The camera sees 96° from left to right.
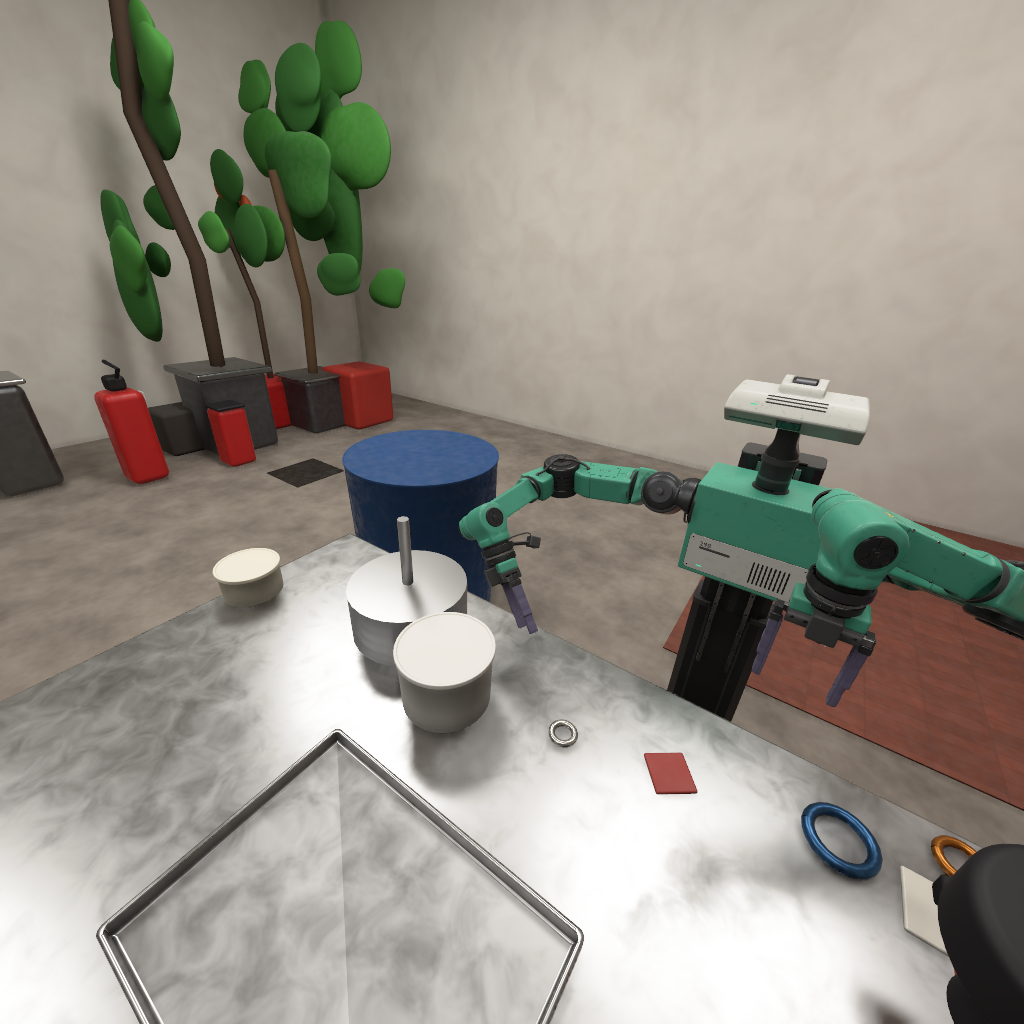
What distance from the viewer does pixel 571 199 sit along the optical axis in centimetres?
419.0

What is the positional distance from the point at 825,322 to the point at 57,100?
20.554 feet

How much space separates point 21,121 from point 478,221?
365.2 centimetres

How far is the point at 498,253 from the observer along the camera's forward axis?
4.80 m

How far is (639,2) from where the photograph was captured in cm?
340.8

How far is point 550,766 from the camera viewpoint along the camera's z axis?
77.1cm

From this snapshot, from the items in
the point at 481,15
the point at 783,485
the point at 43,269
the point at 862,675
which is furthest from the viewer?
the point at 481,15

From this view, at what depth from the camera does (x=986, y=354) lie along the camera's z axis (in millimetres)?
3057

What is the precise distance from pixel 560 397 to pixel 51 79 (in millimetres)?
4859

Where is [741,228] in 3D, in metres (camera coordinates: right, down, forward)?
(1.795, -2.218, 3.557)

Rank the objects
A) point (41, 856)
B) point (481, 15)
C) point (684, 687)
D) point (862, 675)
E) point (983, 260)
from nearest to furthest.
point (41, 856) → point (684, 687) → point (862, 675) → point (983, 260) → point (481, 15)

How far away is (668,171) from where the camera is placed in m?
3.69

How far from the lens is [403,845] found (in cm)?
64.9

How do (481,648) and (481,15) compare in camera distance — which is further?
(481,15)

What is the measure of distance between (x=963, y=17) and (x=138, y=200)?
6.21 m

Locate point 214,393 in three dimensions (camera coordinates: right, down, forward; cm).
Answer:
(-255.6, -101.8, 390.6)

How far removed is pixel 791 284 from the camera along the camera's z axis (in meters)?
3.51

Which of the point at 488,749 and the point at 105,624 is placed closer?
the point at 488,749

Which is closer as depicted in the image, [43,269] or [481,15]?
[43,269]

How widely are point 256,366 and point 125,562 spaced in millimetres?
2162

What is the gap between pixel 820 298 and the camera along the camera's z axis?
3.44 m

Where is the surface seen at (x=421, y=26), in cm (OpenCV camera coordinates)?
(-87.4, -468.7, 438.9)

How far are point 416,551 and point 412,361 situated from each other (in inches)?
216.32
